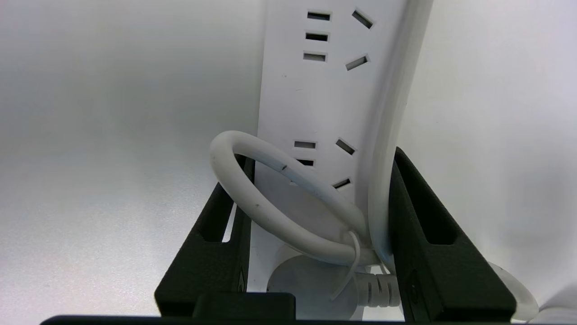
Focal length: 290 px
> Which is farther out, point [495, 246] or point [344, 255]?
Point [495, 246]
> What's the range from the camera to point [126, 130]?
Approx. 13 cm
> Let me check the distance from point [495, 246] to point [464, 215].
Approx. 3 cm
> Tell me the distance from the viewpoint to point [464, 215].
Approx. 16 cm
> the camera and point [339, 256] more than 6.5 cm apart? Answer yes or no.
Yes
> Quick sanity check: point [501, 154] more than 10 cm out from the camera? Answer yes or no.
Yes
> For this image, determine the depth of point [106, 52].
Approx. 12 cm
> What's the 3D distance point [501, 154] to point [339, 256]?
Approx. 11 cm
